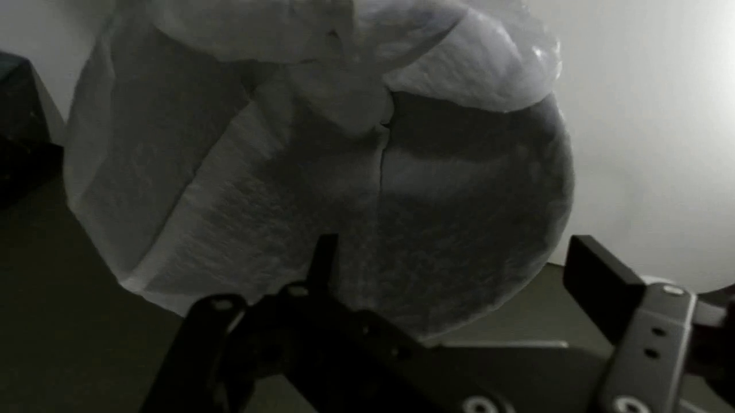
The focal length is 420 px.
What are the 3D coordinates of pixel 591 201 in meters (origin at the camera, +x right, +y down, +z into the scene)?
(0.322, -0.010, 0.614)

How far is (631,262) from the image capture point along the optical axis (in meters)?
0.71

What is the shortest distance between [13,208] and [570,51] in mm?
627

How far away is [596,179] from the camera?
1.924 feet

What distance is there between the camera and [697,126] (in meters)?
0.53

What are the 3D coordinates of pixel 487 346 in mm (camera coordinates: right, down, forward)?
(27, 32, 97)

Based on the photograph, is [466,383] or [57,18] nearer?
[466,383]

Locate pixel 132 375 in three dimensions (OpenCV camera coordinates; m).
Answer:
(-0.222, 0.156, 0.393)

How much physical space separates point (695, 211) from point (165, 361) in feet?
2.49

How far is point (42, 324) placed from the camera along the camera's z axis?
1.297ft

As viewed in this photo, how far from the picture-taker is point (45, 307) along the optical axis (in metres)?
0.40

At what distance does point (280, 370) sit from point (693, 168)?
659 millimetres

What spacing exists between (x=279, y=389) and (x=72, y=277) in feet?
0.79

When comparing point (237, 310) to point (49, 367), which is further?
point (49, 367)

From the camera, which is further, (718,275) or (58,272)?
(718,275)

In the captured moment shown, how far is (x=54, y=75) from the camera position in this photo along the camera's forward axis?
463 millimetres

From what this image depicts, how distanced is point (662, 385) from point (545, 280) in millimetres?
663

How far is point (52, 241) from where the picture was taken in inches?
17.60

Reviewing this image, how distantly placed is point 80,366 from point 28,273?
11.4 cm

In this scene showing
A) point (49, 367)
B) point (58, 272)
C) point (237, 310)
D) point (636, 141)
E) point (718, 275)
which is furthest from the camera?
point (718, 275)

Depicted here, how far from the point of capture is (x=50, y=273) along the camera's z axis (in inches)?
16.75

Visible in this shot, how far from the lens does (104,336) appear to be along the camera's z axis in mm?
405

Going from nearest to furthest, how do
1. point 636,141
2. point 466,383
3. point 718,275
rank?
point 466,383, point 636,141, point 718,275
